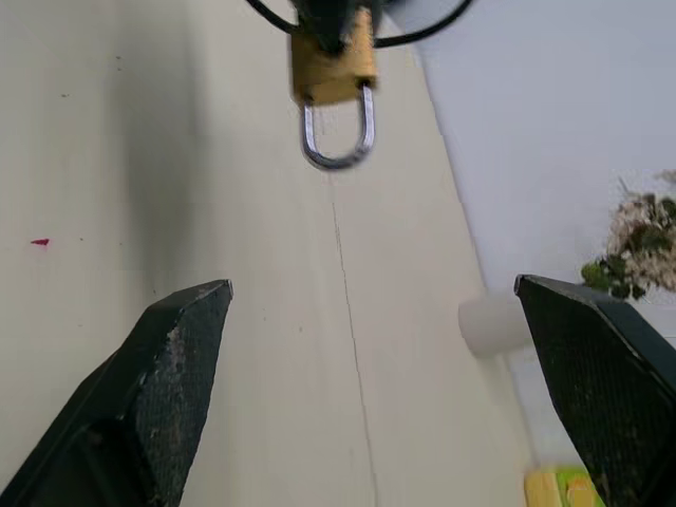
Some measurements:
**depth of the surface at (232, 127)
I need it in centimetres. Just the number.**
29.4

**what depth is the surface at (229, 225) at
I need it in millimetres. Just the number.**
258

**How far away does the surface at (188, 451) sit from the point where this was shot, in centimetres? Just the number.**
7.5

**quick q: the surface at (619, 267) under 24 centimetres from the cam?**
no

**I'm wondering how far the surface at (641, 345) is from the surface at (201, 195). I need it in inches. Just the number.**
9.0

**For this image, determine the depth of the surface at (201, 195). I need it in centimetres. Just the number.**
24.8

